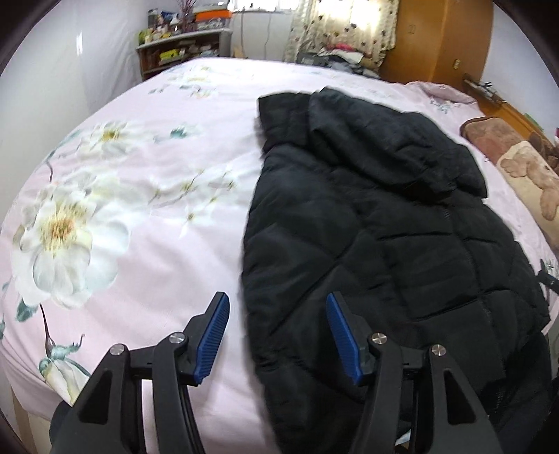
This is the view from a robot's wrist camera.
Checking: how far is the black quilted jacket at (401, 251) from my camera right now, in metres? Just the number. 0.170
How far into the scene is the bed at (157, 217), counting from the camera, in metres? Just the number. 0.190
Which is farther out, the spot at pixel (297, 287) or the spot at pixel (313, 422)? spot at pixel (297, 287)
Is the spot at pixel (106, 280) nearer the camera than the spot at pixel (157, 154), or is it the reverse? spot at pixel (106, 280)
